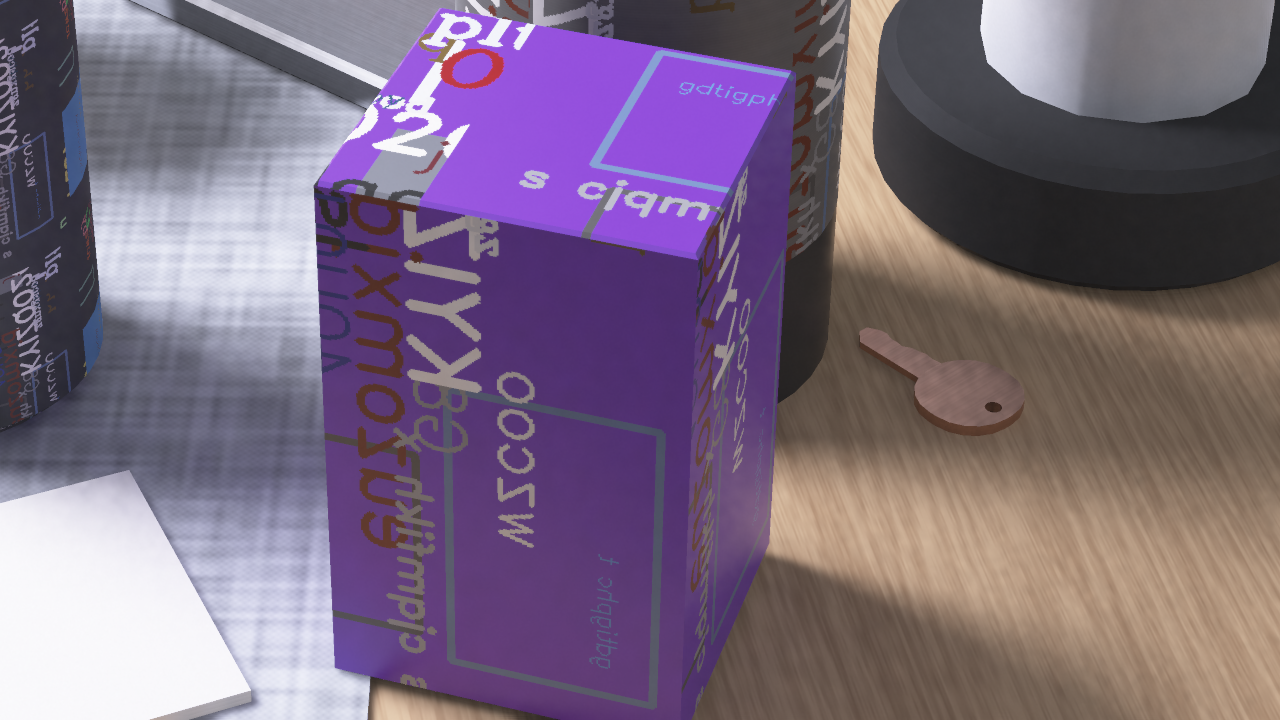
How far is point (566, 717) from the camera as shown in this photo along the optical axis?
0.684m

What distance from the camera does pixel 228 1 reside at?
890mm

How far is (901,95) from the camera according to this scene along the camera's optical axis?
0.826 meters

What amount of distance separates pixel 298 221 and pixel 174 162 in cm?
4.2

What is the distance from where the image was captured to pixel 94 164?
84.8cm

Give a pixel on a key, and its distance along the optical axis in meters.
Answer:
[952, 387], 0.778 meters

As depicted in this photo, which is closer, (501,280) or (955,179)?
(501,280)

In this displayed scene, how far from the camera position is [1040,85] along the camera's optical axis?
2.680ft

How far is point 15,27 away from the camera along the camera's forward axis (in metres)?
0.699

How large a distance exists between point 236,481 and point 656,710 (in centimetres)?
12.5

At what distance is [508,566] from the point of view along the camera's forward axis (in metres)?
0.665

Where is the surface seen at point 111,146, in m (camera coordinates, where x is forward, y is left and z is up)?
(0.854, 0.135, 0.054)

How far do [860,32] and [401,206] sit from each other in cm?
31.4

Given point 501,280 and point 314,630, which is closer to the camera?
point 501,280

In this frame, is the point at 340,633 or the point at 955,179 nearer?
the point at 340,633

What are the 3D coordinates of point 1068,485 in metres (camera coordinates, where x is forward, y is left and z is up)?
(0.754, -0.096, -0.028)

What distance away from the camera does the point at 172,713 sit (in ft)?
2.233
